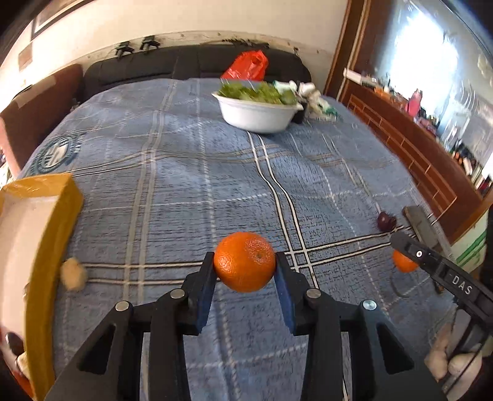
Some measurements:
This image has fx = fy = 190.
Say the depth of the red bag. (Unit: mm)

roughly 801 millimeters

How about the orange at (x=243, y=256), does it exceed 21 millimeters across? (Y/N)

Y

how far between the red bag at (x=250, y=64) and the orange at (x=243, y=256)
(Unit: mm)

roughly 1055 millimeters

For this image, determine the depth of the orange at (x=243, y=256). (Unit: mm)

roughly 100 millimeters

